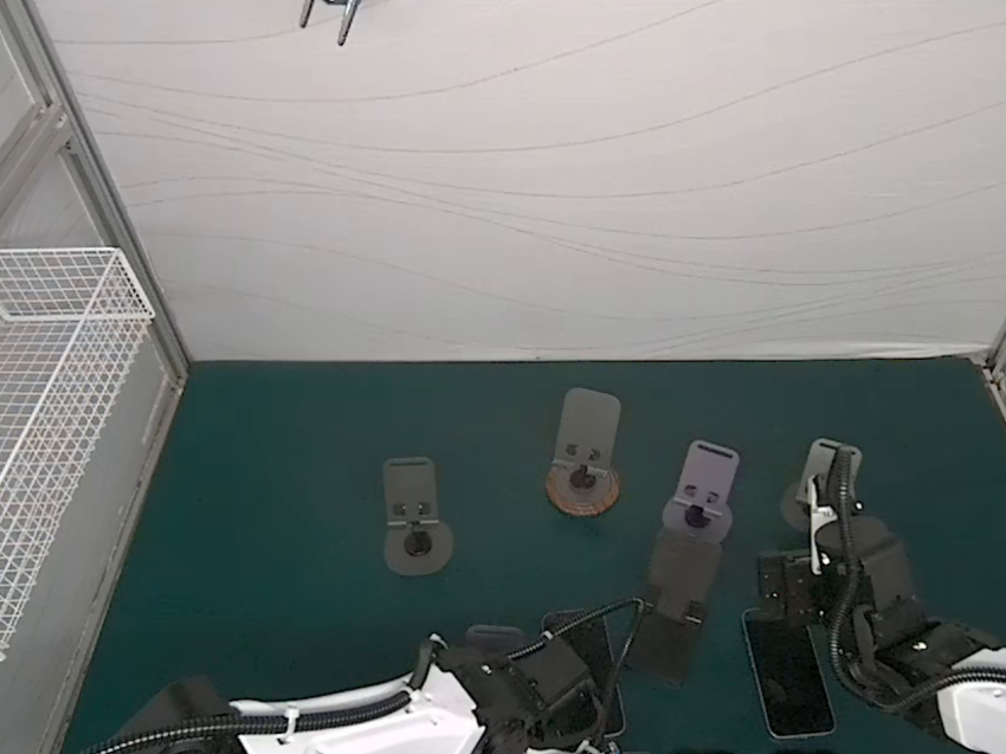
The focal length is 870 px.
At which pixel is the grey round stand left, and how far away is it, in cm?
(417, 545), 105.9 cm
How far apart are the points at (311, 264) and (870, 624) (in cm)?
83.3
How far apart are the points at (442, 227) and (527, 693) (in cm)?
64.4
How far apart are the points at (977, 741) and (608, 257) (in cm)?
75.6
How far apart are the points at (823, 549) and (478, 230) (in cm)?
64.0
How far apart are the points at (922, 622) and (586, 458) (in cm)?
46.1
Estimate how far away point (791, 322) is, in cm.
123.4
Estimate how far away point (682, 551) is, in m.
0.909
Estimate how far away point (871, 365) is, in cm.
129.9
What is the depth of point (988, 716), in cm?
58.4
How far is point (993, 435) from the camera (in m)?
1.186
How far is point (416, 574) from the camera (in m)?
1.042
